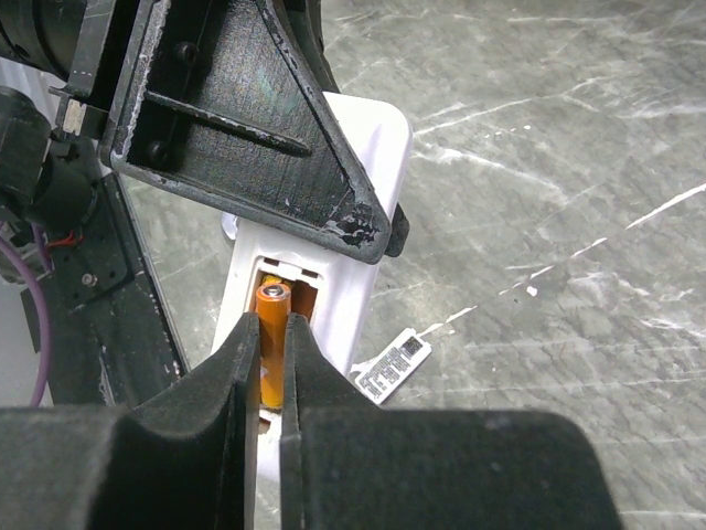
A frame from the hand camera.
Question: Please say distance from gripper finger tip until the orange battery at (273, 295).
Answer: approx. 13 mm

